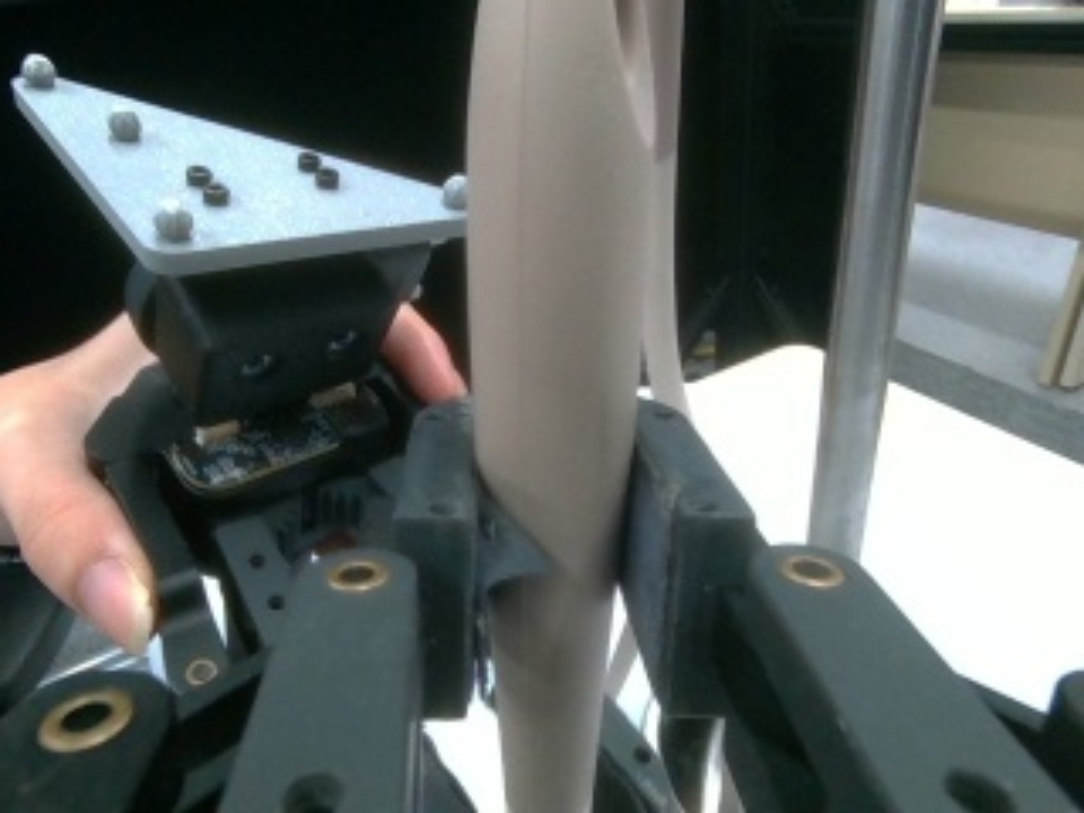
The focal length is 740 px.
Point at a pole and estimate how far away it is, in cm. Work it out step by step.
Location: (872, 255)
Edges: (837, 270), (904, 280)
Size in pixels = √((904 - 837)² + (280 - 270)²) = 68 px
Real size ≈ 1.8 cm
Distance from the camera = focal length × real size / size in pixels = 740 × 1.8 / 68 = 19.6 cm
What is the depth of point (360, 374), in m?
0.183
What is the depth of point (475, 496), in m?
0.085
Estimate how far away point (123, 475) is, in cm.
14.8
